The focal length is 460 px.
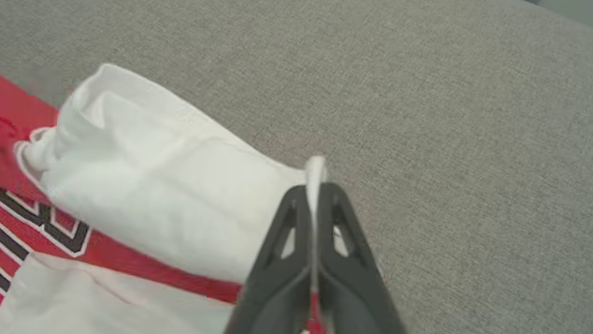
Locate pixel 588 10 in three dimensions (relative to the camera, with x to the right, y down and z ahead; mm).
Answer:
(378, -202, 585)

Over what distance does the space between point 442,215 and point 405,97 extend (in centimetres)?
7.9

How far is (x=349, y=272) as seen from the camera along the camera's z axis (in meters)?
0.079

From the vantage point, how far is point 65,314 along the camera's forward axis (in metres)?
0.209

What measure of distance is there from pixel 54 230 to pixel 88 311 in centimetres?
5.0

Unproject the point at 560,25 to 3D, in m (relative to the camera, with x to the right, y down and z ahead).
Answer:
(0.200, -0.107, 0.345)

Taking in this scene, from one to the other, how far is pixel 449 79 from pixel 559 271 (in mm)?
130

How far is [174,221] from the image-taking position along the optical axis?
132 millimetres

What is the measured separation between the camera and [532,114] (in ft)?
0.924

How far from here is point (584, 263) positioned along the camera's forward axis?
0.234 m

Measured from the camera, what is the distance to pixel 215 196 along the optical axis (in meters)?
0.131

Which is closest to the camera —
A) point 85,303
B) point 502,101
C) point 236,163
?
point 236,163

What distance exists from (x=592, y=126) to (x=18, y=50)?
14.52 inches

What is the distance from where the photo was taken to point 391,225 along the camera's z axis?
9.43 inches

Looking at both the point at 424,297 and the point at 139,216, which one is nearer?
the point at 139,216

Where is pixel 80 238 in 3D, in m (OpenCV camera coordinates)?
(-0.109, 0.036, 0.234)

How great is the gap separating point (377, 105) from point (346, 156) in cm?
4.3

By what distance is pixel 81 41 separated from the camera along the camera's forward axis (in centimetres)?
30.2

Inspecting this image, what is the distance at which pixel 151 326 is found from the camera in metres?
0.212

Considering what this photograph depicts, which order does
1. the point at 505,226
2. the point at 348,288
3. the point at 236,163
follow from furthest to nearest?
the point at 505,226 > the point at 236,163 > the point at 348,288

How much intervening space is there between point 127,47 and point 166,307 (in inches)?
6.84

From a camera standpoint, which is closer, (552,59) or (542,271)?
(542,271)

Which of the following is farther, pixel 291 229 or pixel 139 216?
pixel 139 216
